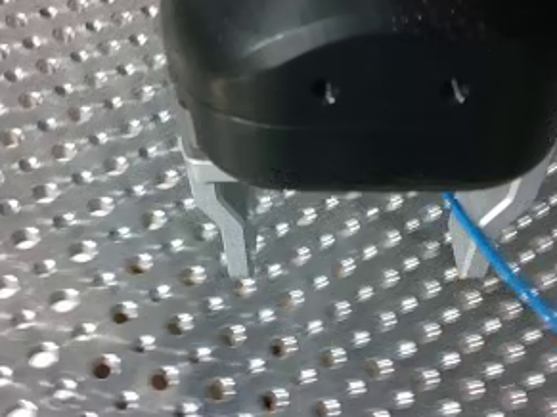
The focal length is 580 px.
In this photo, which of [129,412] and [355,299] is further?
[355,299]

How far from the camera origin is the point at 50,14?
27.3 cm

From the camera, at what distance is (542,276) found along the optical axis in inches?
10.66

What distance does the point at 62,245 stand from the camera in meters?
0.220

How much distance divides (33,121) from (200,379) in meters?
0.124

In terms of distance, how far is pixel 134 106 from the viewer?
0.259m

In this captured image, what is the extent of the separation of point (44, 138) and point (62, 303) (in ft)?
0.231

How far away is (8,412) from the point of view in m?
0.189

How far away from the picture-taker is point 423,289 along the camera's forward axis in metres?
0.253

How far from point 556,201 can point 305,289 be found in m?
0.152

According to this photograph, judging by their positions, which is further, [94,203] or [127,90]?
[127,90]

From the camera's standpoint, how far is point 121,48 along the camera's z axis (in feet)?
0.895

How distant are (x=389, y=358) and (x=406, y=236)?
0.059 m

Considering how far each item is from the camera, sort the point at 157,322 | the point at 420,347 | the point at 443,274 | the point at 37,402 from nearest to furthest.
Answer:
1. the point at 37,402
2. the point at 157,322
3. the point at 420,347
4. the point at 443,274

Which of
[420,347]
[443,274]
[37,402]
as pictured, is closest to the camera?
[37,402]

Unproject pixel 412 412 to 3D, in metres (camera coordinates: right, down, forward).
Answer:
(0.052, 0.080, 0.222)

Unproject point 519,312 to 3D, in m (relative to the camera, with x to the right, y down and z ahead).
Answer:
(0.110, 0.047, 0.258)

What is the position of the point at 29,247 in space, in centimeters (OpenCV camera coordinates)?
(-9.0, 1.4, 21.7)

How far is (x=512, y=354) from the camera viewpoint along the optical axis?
24.6 cm

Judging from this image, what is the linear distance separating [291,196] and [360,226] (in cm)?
3.4

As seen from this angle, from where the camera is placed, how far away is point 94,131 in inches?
9.76

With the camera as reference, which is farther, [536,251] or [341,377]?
[536,251]
